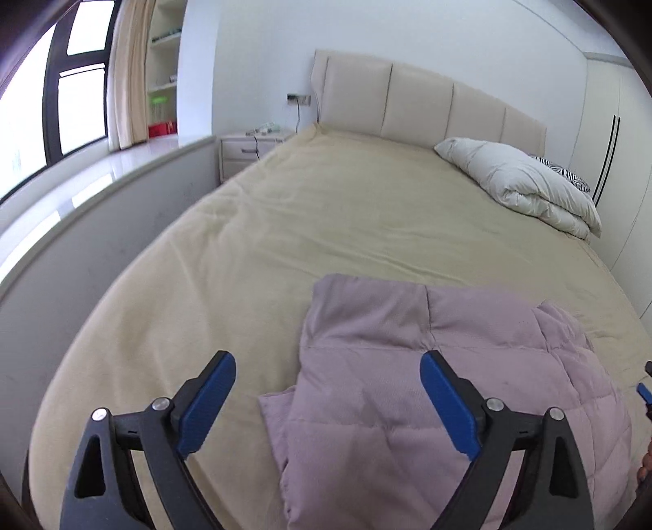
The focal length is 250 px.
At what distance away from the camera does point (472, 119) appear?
1.219m

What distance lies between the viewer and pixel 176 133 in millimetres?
1433

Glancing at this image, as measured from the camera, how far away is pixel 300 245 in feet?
1.208

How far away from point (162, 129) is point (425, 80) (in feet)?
6.436

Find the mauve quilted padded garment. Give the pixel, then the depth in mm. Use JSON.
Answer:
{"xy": [408, 367], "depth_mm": 157}

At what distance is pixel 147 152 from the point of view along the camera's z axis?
1060 millimetres

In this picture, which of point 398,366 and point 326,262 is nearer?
point 398,366

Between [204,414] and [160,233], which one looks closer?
[204,414]

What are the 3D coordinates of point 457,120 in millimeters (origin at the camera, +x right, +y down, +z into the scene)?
(879, -1080, 1248)

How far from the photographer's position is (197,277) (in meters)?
0.288

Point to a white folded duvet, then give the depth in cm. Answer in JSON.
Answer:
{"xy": [526, 184], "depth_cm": 71.6}

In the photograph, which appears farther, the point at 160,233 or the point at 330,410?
the point at 160,233

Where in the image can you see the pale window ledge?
(82, 179)

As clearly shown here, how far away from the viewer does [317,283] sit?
0.798 feet

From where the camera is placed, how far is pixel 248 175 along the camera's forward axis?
596mm

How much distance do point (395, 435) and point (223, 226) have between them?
1.256ft

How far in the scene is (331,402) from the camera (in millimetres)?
138

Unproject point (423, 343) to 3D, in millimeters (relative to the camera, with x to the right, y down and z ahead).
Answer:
(75, 47, 178)

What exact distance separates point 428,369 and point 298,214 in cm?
39.8

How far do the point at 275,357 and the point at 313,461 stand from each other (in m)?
0.125
